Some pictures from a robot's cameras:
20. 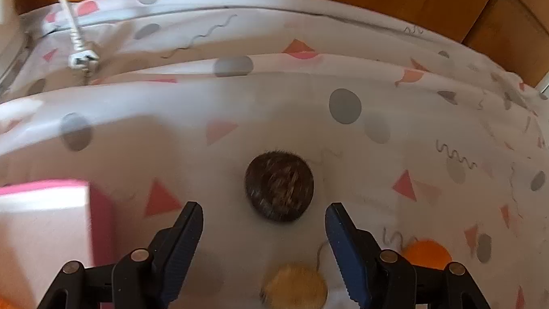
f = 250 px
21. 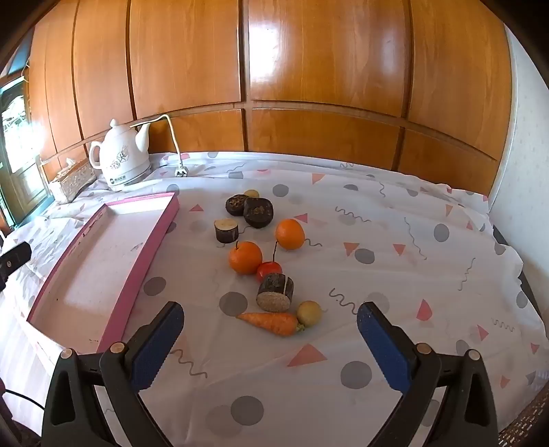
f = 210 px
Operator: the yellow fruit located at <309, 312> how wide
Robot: 26 mm.
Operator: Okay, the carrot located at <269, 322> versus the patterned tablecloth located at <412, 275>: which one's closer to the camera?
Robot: The carrot.
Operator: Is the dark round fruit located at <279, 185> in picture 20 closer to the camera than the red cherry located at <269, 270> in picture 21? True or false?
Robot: True.
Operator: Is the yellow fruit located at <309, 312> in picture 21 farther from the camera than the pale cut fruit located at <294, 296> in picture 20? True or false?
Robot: True.
